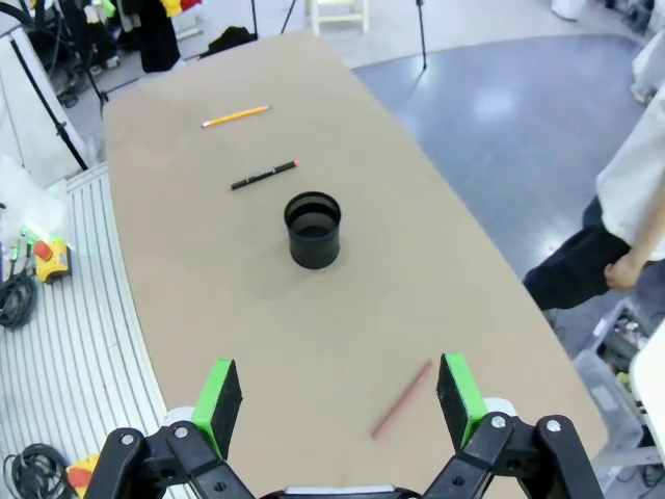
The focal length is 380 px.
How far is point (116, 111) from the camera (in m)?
0.786
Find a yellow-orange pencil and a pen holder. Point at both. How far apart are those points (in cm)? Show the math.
Yellow-orange pencil: at (264, 108), depth ~ 77.0 cm
Pen holder: at (313, 215), depth ~ 58.6 cm
Offset across the image ~ 28.7 cm
Depth offset = 77.0 - 58.6 = 18.4 cm
Straight-line distance = sqrt(offset across the image**2 + depth offset**2) = sqrt(28.7**2 + 18.4**2) = 34.1 cm
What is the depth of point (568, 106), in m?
2.265
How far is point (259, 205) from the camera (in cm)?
66.0
